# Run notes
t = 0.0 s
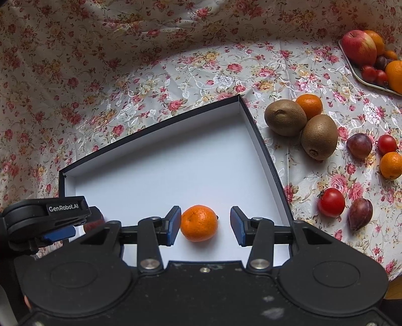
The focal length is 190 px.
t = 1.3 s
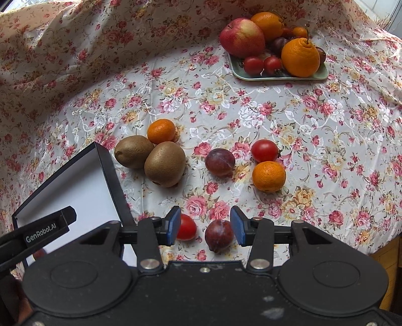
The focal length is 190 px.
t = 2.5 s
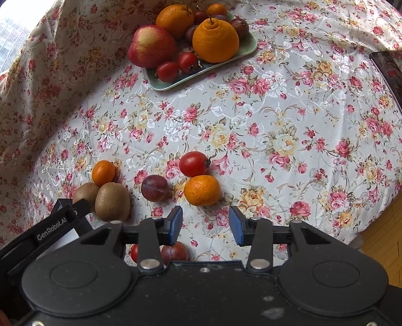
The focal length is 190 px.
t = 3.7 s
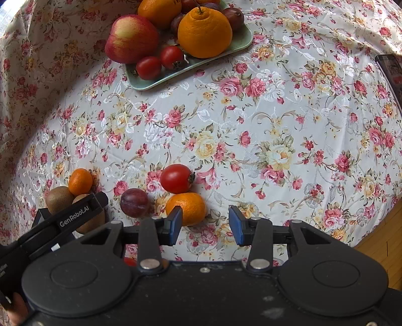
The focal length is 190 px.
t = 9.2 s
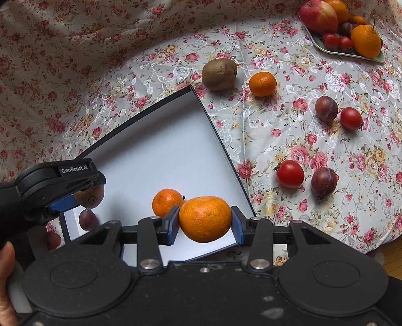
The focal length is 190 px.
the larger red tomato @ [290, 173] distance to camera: 20.3 cm
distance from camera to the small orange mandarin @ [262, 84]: 22.6 cm
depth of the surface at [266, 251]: 6.3 cm
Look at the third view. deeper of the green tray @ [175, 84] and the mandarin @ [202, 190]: the green tray
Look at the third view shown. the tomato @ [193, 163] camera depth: 21.3 cm
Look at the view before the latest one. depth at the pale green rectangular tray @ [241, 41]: 20.8 cm
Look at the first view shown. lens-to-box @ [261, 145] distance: 20.3 cm
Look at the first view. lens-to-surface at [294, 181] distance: 21.1 cm
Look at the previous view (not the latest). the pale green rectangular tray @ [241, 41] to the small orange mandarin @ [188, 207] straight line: 21.7 cm
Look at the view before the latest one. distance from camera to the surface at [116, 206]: 22.2 cm
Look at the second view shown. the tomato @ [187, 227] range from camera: 21.1 cm
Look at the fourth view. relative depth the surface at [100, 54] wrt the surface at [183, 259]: 4.1 cm
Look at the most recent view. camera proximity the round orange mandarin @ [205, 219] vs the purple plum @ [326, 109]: the round orange mandarin
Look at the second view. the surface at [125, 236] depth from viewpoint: 8.3 cm
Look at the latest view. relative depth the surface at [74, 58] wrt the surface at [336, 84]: 7.4 cm
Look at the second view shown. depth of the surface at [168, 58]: 31.5 cm
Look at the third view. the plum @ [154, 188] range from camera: 21.6 cm
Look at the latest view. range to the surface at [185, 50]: 30.5 cm
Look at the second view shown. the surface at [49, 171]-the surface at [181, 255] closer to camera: the surface at [181, 255]
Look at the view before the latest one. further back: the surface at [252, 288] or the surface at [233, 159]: the surface at [233, 159]
